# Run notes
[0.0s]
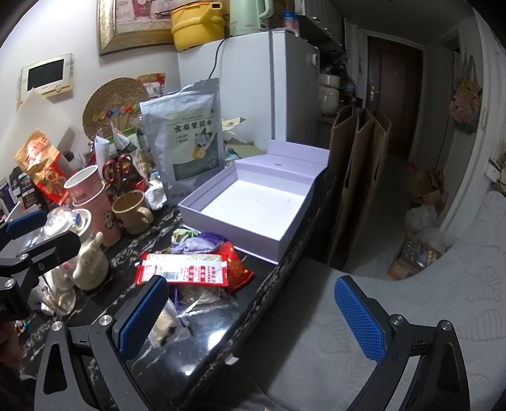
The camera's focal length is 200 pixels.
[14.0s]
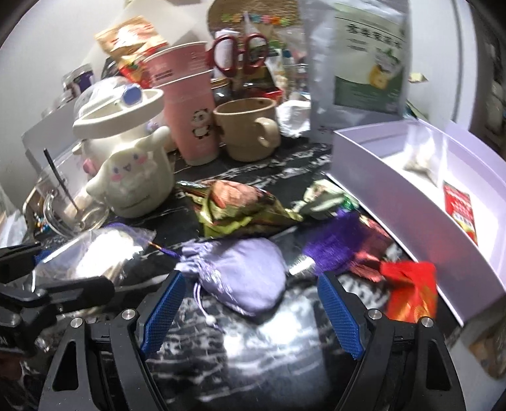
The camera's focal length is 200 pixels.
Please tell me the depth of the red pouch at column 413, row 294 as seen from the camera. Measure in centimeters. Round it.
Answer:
9
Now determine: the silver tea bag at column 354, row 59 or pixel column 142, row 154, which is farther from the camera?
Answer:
silver tea bag at column 354, row 59
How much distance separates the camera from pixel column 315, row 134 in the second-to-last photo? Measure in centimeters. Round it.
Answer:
101
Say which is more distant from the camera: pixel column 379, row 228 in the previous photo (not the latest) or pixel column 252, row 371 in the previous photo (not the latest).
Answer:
pixel column 379, row 228 in the previous photo (not the latest)
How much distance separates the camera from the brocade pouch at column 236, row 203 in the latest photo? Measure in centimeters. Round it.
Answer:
14
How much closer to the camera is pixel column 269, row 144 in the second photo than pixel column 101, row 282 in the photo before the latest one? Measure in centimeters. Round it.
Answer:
6
